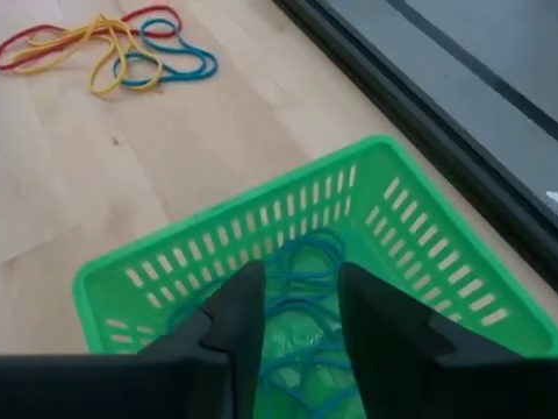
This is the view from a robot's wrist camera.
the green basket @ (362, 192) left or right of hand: Right.
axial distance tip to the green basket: 0.092m.
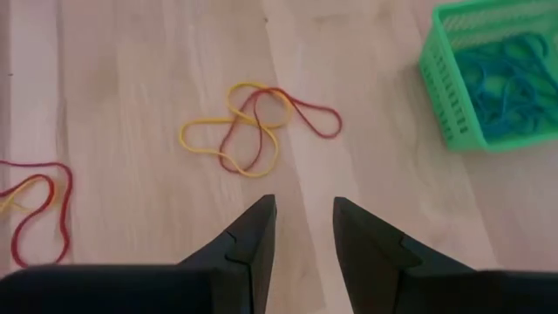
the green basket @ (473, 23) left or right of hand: Right.
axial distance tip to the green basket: 0.154m.
